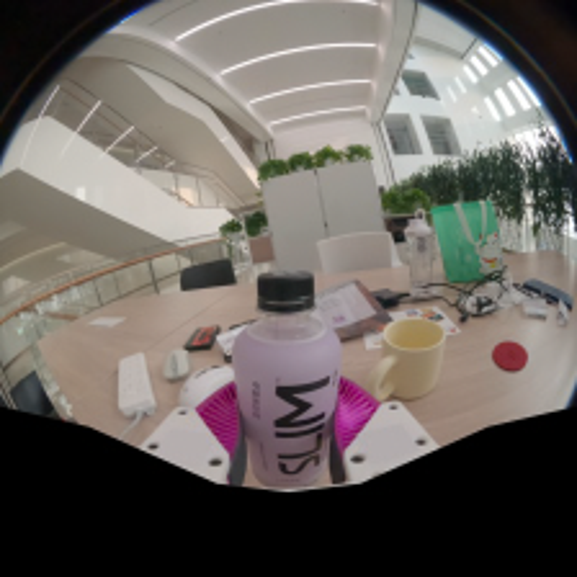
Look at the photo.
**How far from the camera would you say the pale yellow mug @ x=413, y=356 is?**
22.9 centimetres

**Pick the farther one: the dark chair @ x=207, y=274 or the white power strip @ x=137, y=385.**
The dark chair

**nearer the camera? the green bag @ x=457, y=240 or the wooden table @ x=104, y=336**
The green bag

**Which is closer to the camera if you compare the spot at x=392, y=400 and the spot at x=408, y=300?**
The spot at x=392, y=400

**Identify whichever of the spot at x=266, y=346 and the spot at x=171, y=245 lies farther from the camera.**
The spot at x=171, y=245

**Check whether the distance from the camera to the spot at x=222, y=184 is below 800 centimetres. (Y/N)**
Y

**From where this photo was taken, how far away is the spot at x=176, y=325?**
72.8 centimetres

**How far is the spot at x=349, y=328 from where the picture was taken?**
47.0 centimetres

